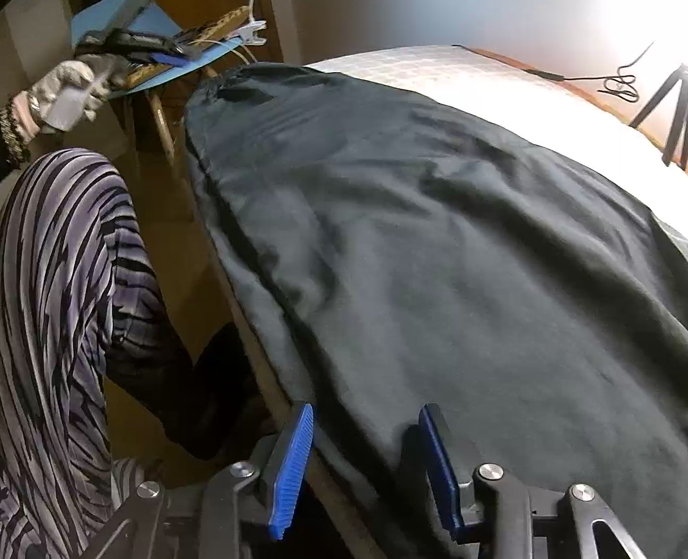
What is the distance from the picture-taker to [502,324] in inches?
5.24

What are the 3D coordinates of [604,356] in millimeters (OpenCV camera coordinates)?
(124, 32, 115)

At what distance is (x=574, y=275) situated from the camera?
0.465 ft

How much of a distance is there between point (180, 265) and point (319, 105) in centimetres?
66.4

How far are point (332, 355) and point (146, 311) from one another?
0.229 metres

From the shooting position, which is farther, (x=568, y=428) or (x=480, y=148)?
(x=480, y=148)

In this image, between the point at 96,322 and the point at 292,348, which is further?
the point at 96,322

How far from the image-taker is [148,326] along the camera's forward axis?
27.2 centimetres

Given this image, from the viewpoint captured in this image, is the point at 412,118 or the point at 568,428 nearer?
the point at 568,428

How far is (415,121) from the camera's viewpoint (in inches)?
9.87

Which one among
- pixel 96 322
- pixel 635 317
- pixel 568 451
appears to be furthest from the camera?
pixel 96 322

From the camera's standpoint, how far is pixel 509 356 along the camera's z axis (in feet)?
0.399

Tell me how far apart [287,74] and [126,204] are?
24.1 centimetres

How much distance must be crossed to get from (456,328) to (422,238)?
5.6 centimetres

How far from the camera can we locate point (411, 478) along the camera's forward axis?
0.095 metres

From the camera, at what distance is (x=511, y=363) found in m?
0.119

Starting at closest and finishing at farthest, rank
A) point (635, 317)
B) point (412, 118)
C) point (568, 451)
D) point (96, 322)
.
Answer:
1. point (568, 451)
2. point (635, 317)
3. point (96, 322)
4. point (412, 118)

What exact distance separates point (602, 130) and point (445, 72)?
222 mm

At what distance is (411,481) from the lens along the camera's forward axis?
0.095 metres

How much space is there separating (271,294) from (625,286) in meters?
0.189

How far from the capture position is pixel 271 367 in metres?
0.139

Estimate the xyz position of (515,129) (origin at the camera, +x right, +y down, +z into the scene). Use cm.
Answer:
(16.3, -15.3, 26.4)

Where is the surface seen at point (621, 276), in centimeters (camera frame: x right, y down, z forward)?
(14.9, -0.8, 12.9)
